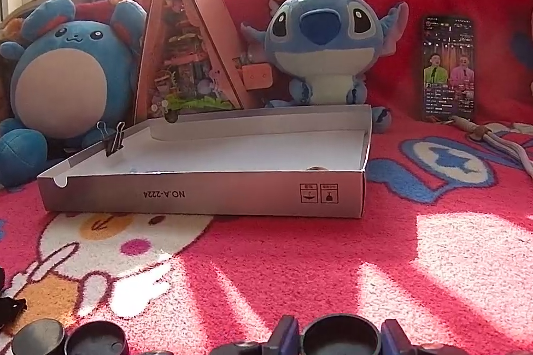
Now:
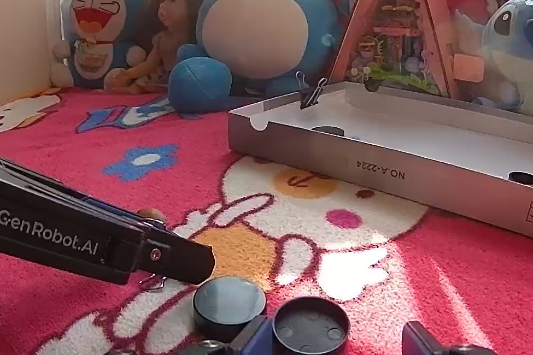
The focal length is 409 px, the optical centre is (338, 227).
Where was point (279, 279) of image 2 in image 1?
[80, 313]
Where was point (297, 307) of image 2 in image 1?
[85, 333]
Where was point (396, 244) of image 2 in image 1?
[179, 257]
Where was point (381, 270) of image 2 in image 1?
[164, 283]
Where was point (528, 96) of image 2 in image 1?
[316, 86]
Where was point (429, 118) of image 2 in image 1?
[228, 133]
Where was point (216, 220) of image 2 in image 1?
[33, 277]
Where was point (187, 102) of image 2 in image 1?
[11, 176]
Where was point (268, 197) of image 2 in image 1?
[74, 246]
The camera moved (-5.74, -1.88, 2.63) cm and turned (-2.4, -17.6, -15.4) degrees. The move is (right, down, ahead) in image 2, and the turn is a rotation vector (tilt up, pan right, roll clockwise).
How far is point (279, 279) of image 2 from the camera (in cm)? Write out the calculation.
In image 1: (80, 313)
Lens distortion: too large to triangulate
Depth: about 20.6 cm
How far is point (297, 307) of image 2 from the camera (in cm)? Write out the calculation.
In image 1: (85, 333)
Lens distortion: too large to triangulate
Depth: about 17.8 cm
